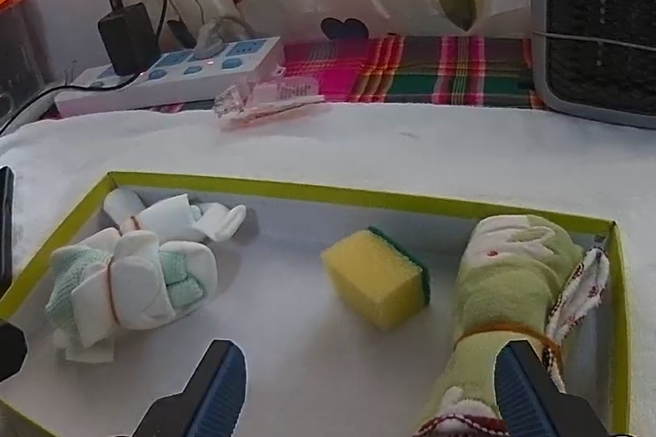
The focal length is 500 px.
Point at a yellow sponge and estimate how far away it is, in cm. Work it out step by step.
Location: (374, 276)
Endpoints: (339, 240), (415, 316)
Size in pixels = √((415 - 339)² + (316 - 240)²) = 107 px
Actual size ≈ 4.4 cm
Depth = focal length × actual size / size in pixels = 500 × 4.4 / 107 = 20.6 cm
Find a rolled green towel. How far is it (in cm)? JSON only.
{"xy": [499, 321], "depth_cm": 15.4}
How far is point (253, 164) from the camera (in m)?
0.313
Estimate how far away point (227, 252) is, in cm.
25.2
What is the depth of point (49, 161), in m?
0.368
